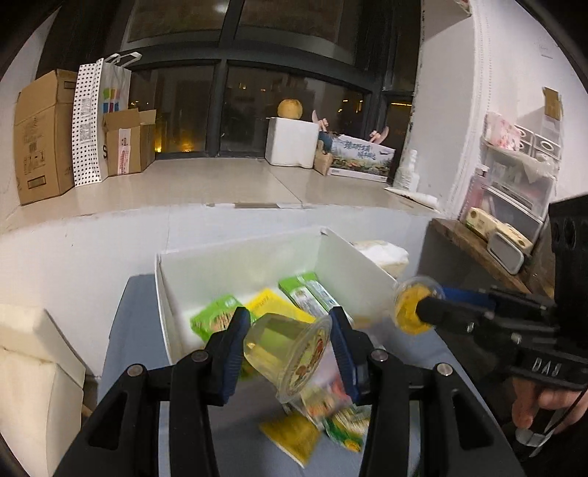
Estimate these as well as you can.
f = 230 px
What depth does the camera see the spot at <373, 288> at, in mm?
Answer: approx. 323 millimeters
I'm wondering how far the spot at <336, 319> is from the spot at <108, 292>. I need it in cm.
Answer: approx. 54.7 centimeters
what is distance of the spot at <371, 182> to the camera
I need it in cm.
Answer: approx. 80.7 centimeters
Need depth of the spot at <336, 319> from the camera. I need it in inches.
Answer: approx. 4.2 inches
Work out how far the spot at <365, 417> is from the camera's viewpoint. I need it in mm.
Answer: approx. 198 millimeters
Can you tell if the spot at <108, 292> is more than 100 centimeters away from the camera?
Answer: no
